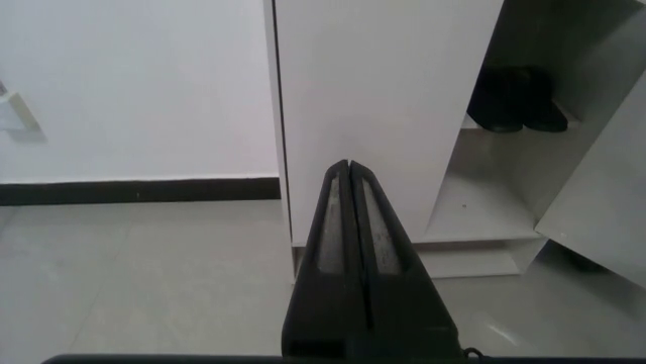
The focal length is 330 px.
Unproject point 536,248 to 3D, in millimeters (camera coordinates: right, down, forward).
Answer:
(479, 139, 738)

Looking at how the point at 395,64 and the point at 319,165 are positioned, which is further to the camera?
the point at 319,165

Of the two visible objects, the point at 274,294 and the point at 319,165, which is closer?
the point at 319,165

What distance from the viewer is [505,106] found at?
1.998ft

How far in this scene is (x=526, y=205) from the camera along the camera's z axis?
76.5 centimetres

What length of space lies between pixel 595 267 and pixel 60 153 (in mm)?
1378

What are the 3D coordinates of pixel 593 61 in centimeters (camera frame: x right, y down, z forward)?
(47.1, -21.6, 57.4)

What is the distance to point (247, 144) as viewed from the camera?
0.844 meters

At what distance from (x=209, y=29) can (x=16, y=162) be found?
0.627m

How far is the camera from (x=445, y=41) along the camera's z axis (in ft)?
1.360

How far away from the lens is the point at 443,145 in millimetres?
524

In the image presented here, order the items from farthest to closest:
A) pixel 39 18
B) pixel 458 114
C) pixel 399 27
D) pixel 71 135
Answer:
pixel 71 135, pixel 39 18, pixel 458 114, pixel 399 27

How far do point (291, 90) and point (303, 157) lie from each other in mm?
110

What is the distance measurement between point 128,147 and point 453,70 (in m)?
0.766

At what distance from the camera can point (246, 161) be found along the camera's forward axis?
2.885ft

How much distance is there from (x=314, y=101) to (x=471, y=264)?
0.601m

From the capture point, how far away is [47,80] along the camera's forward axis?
71.2cm

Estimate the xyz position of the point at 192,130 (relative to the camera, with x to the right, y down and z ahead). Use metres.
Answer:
(-0.316, -0.134, 0.811)

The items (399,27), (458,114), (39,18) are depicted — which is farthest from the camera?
(39,18)

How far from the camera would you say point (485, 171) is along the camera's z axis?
842 millimetres

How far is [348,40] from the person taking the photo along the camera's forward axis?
0.400 meters

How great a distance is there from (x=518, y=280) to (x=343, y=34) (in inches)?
29.01
